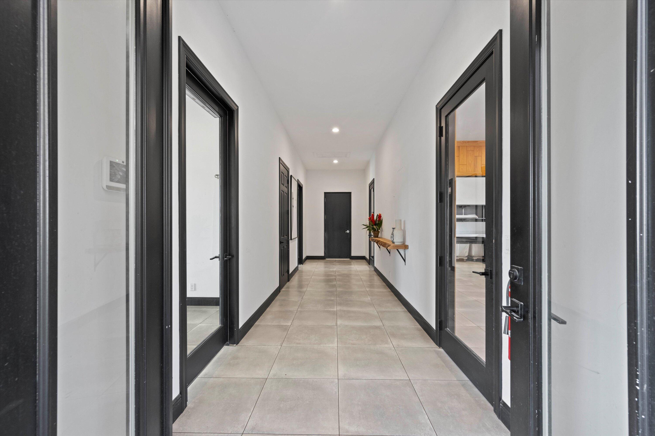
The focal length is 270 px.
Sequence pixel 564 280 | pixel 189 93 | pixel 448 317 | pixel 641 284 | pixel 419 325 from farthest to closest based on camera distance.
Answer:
pixel 419 325 > pixel 448 317 > pixel 189 93 > pixel 564 280 > pixel 641 284

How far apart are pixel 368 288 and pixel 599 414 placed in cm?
426

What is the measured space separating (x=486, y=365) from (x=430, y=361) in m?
0.57

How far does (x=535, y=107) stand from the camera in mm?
879

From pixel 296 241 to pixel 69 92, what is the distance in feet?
19.5

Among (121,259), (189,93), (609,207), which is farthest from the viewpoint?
(189,93)

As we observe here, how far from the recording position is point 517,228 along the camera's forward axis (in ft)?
3.27

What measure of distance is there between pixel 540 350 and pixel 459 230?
1443mm

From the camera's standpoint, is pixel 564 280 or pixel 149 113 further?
pixel 149 113

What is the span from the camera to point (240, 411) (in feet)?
5.45

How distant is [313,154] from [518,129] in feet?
20.0

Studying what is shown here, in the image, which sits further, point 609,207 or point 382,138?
point 382,138

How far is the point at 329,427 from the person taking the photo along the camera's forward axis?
5.02 ft

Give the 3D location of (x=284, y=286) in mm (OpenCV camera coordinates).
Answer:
(-771, 1232, 4906)

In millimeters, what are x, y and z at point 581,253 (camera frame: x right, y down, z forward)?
(700, 98, 757)

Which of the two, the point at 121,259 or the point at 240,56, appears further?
the point at 240,56

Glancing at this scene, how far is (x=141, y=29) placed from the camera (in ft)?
3.35

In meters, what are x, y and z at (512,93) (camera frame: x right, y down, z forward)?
(0.70, -0.47, 1.04)

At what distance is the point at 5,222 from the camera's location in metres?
0.58

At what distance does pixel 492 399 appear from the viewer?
5.58 feet

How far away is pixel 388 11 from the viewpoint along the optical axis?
2238 millimetres

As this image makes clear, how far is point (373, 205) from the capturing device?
698 centimetres

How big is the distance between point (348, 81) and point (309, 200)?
5545 mm
